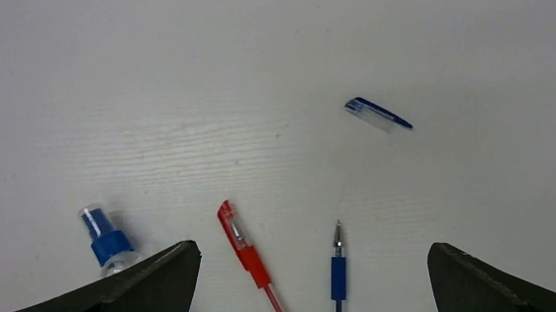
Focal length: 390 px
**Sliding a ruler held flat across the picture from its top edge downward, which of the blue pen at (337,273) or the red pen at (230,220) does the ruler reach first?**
the red pen

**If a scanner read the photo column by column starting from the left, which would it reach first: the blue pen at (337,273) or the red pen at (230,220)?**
the red pen

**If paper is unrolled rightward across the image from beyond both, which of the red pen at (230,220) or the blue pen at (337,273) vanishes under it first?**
the red pen

